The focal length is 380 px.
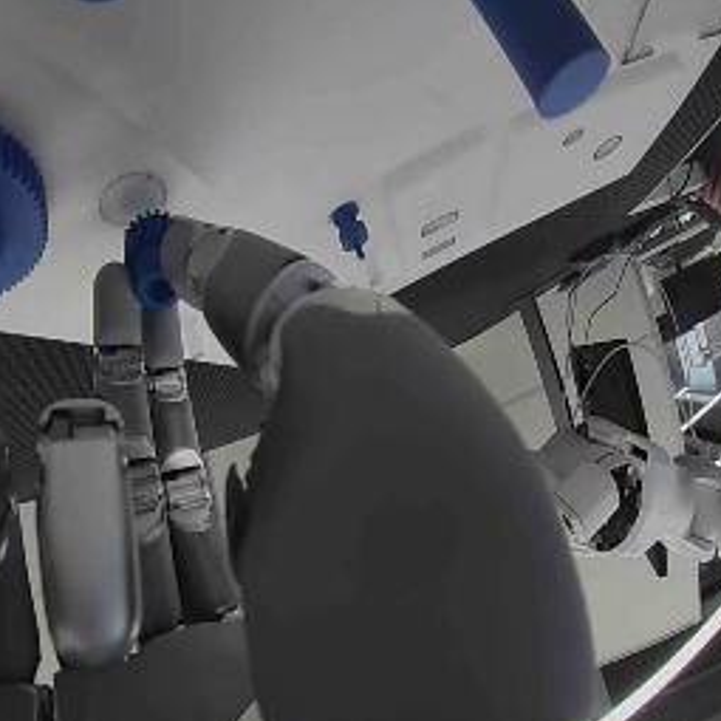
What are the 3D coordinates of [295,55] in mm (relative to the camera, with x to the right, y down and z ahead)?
(-14, -70, 96)

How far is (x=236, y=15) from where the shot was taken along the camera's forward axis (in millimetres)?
76

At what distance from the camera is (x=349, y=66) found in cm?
10.8

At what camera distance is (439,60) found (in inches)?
4.78

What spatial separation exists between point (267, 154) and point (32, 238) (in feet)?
0.268

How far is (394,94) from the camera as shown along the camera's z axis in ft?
0.421

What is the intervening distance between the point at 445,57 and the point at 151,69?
0.317 ft

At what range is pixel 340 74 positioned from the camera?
11.0 cm

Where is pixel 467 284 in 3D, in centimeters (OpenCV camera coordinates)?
(13.7, -7.7, 48.3)

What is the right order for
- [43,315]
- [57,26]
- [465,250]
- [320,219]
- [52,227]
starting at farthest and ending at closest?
[465,250], [320,219], [43,315], [52,227], [57,26]

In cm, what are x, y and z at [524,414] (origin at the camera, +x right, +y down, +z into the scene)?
(61.4, 14.7, 138.6)

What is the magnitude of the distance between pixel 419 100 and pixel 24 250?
143mm

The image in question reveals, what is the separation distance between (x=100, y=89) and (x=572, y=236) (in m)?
0.540

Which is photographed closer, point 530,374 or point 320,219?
point 320,219

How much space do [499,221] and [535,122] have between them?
0.385 feet

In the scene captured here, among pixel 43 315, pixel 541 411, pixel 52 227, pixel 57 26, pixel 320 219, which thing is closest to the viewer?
pixel 57 26

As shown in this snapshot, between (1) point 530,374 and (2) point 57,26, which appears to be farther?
(1) point 530,374

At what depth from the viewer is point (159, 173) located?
0.352 ft

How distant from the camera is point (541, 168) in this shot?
217mm

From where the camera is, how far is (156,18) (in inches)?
2.60

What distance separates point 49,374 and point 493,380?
1420 millimetres

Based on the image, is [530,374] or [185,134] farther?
[530,374]

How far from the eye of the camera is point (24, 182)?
0.220 ft
